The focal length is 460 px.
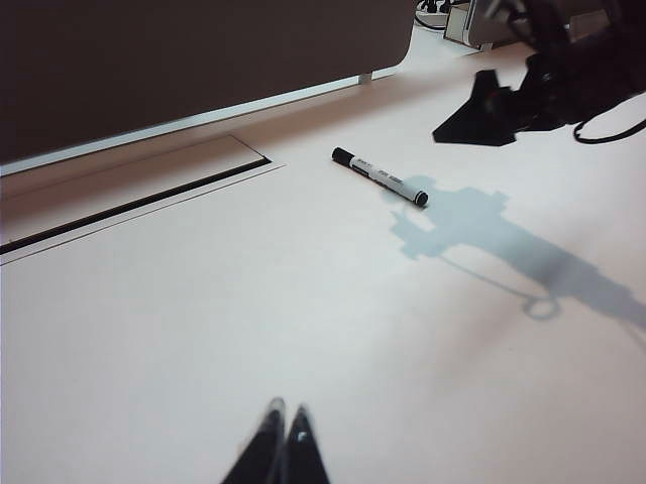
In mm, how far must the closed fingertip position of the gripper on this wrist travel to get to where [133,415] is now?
249

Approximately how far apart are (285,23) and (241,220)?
1.020ft

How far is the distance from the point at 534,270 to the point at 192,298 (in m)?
0.317

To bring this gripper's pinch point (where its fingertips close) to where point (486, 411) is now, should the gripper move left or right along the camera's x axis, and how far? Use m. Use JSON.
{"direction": "right", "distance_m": 0.116}

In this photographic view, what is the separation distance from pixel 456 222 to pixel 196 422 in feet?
1.084

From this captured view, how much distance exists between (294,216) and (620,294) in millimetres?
320

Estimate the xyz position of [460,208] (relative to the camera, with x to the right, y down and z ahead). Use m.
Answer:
(0.147, -0.040, 0.521)

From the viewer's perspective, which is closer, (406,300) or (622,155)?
(406,300)

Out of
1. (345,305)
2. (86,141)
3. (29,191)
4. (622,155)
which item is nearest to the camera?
(345,305)

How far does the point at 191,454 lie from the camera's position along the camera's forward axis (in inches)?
11.11

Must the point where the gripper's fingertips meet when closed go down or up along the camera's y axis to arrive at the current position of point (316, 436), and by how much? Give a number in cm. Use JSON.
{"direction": "down", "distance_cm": 8.6}

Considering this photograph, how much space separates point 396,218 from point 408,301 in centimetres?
12.7

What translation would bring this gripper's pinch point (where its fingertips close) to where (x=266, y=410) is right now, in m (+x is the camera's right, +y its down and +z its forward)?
(-0.034, 0.075, 0.213)

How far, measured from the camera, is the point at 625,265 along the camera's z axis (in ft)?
1.494

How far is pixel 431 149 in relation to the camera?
63.3cm

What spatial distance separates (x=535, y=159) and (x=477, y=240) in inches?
8.93

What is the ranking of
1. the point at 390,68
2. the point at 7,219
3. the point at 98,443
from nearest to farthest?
the point at 98,443 < the point at 7,219 < the point at 390,68

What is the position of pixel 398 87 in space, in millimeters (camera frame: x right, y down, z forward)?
(119, -278, 818)

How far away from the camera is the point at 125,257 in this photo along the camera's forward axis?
41.9 centimetres

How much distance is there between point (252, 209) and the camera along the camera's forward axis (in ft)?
1.616

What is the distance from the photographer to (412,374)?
0.338 m

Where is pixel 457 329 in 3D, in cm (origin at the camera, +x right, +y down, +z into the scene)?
(10.3, 7.1, 37.6)

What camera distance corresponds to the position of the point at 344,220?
0.488 metres

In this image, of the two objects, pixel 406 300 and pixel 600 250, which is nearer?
pixel 406 300

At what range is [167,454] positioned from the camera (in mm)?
281

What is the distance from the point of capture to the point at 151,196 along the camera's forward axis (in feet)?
1.638

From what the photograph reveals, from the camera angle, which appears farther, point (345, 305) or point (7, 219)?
point (7, 219)
